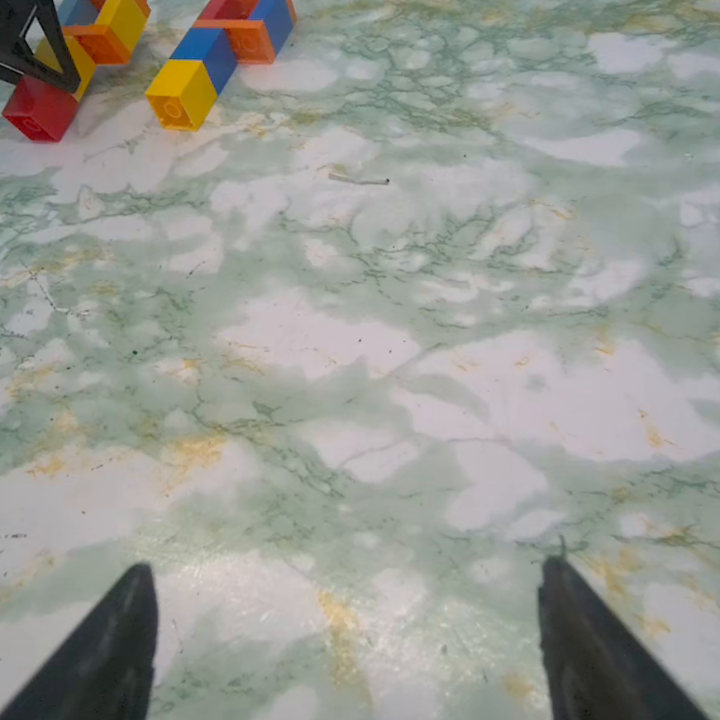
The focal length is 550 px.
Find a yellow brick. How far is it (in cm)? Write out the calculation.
Location: (182, 94)
Opposite edges: (162, 125), (203, 65)
Span in the image = √((203 - 162)² + (125 - 65)²) = 73 px
True span ≈ 5.3 cm
Distance from the camera = focal length · true span / span in the image = 550 · 5.3 / 73 = 39.9 cm
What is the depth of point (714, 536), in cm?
21.8
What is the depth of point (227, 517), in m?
0.258
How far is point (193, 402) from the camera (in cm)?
29.5
